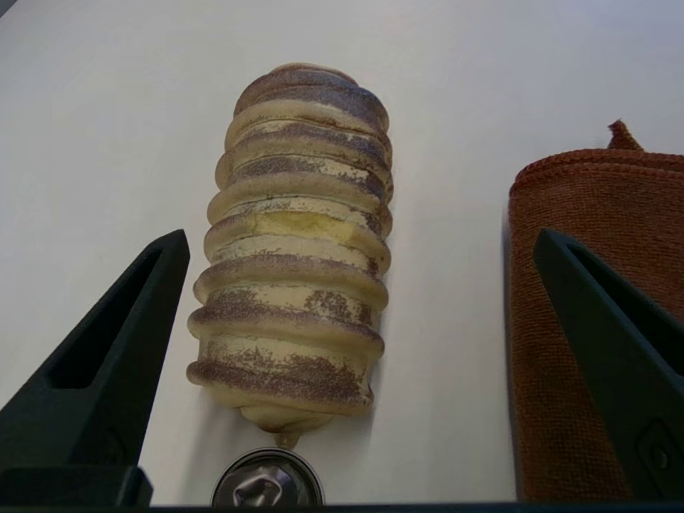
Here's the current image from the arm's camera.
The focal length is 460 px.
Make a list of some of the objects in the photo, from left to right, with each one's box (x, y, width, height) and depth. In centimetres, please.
beige ribbed rubber object: [187, 64, 206, 383]; 14.2 cm
round metal cap: [211, 447, 112, 60]; 12.9 cm

